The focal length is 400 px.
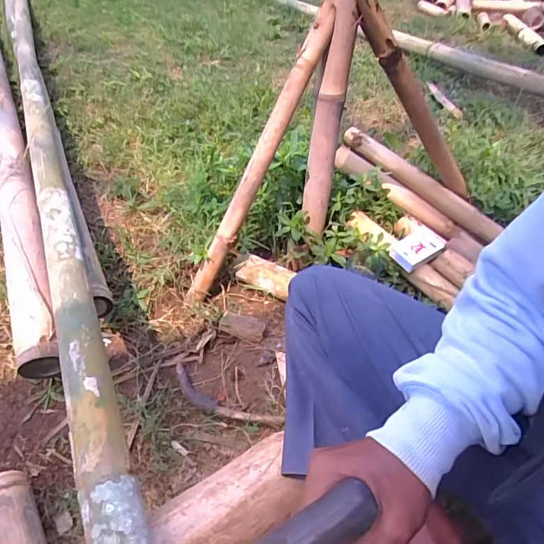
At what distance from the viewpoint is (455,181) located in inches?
37.30

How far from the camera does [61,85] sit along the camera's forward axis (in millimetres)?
1301

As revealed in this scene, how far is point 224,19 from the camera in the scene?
5.727 ft

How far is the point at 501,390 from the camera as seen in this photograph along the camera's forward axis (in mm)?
320

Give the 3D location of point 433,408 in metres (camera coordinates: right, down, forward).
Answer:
(0.128, 0.108, 0.325)

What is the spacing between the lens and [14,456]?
2.018ft

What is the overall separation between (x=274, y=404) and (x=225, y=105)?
895 millimetres

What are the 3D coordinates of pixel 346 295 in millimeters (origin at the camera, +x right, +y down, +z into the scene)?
(97, 31, 527)

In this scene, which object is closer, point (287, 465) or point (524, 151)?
point (287, 465)

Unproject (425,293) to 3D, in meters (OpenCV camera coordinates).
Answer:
(0.322, 0.045, 0.854)

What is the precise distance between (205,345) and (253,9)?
1660mm

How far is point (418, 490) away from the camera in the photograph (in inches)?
11.60

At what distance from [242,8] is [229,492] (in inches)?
74.82

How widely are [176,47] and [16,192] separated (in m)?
1.004

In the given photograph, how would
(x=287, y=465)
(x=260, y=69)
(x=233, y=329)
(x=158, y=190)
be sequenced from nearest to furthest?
(x=287, y=465), (x=233, y=329), (x=158, y=190), (x=260, y=69)

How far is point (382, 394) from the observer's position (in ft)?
1.599

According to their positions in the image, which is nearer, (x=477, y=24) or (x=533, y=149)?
(x=533, y=149)

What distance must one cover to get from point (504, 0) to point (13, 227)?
7.472 ft

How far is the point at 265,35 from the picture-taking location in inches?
63.39

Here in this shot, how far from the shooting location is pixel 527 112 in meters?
1.317

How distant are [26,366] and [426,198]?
35.78 inches

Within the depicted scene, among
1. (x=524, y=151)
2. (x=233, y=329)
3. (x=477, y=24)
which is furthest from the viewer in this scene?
(x=477, y=24)

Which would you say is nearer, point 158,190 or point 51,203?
point 51,203
